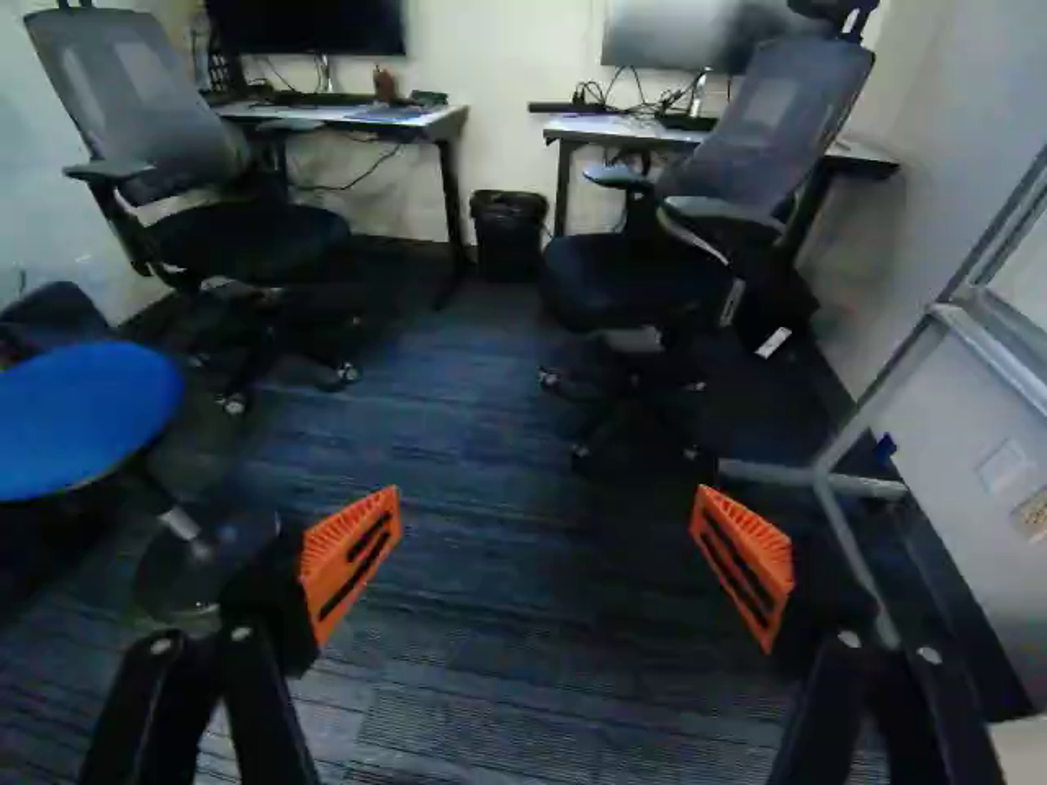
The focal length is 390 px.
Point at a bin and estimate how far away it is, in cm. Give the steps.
Position in the image: (509, 234)
Endpoints: (476, 236), (542, 236)
Apparent size = 542 - 476 = 66 px
Real size ≈ 33.0 cm
Distance from the camera = focal length * real size / apparent size = 390 * 33.0 / 66 = 195.0 cm
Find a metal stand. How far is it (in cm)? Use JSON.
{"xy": [876, 393], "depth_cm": 90.2}
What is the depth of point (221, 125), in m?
1.204
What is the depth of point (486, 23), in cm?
158.9
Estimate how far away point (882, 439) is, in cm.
124.8
